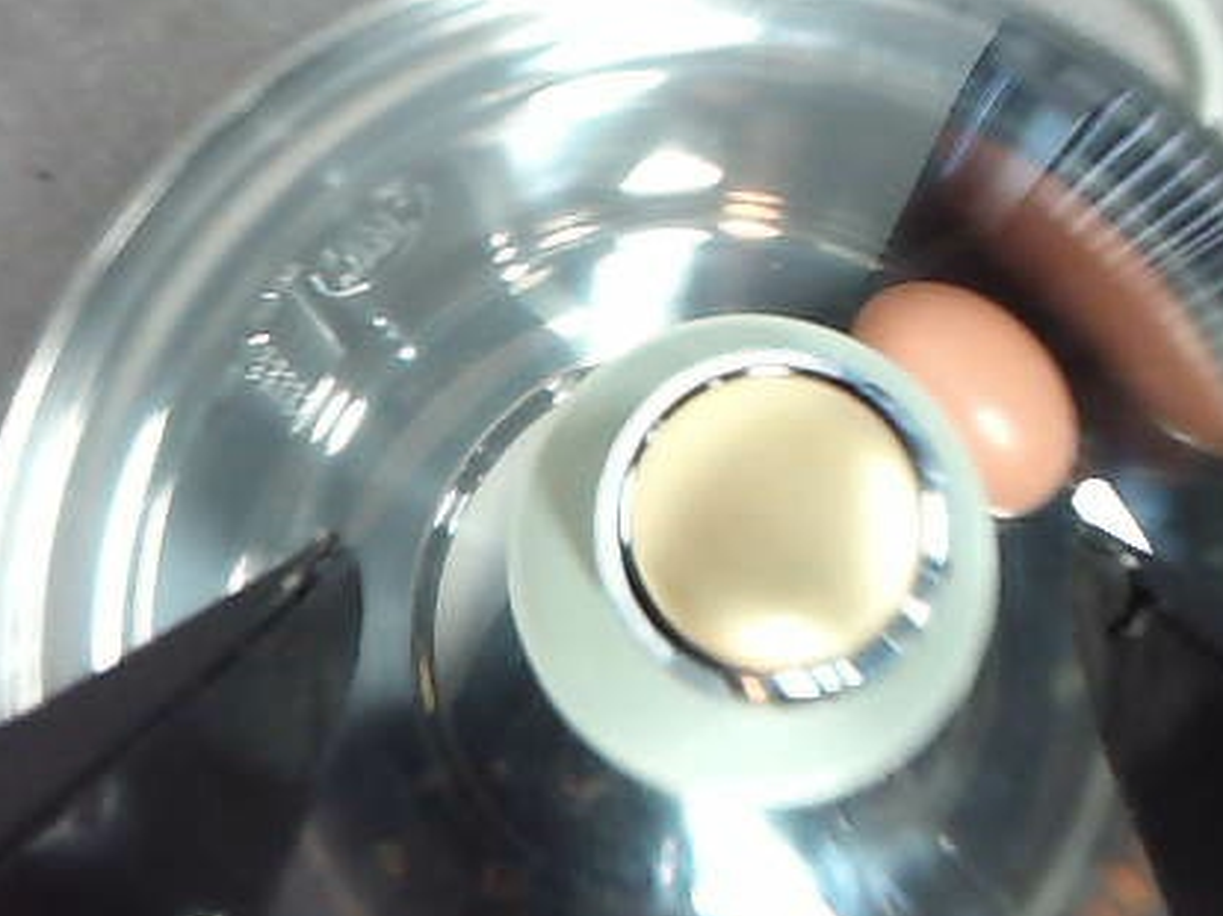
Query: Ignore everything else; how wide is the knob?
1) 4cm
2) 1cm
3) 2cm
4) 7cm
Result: 1
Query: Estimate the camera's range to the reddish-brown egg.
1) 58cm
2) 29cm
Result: 2
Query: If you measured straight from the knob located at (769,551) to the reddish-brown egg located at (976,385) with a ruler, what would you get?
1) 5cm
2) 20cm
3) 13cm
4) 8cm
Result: 3
